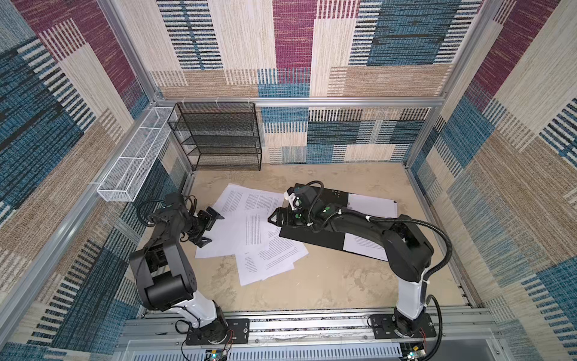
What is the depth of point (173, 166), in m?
1.120
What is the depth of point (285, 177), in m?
1.177
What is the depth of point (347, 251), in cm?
91.4
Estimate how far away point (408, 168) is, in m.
1.263
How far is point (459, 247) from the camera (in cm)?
91.0
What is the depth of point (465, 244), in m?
0.881
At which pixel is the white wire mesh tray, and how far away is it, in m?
(158, 124), 0.915 m
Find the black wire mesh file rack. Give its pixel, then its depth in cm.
(214, 135), 112.3 cm
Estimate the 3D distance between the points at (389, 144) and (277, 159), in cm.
58.9
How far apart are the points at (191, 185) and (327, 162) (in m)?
0.732
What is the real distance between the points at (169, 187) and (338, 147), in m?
0.858
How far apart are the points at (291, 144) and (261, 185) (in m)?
0.261
